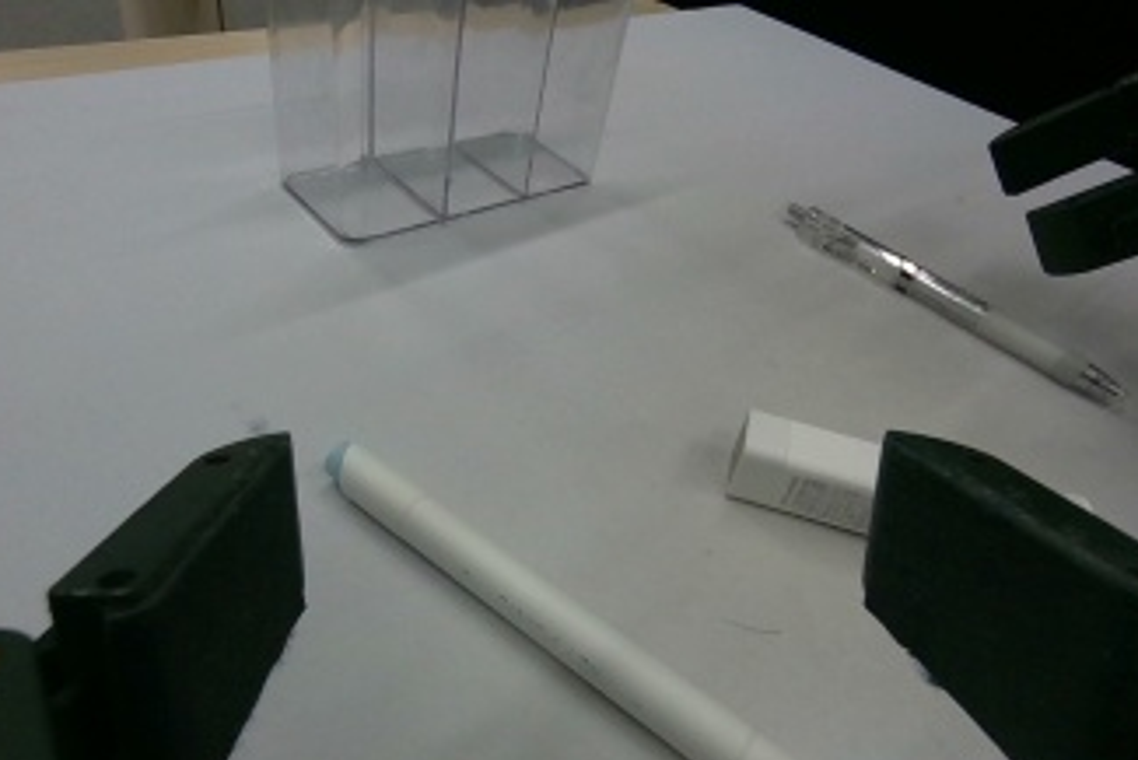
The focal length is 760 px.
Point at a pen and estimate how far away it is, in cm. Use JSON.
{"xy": [828, 236], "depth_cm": 33.0}
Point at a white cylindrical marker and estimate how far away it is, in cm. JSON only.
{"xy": [653, 691], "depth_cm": 15.8}
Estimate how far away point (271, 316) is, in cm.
24.6
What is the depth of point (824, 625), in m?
0.189
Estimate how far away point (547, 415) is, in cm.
23.0
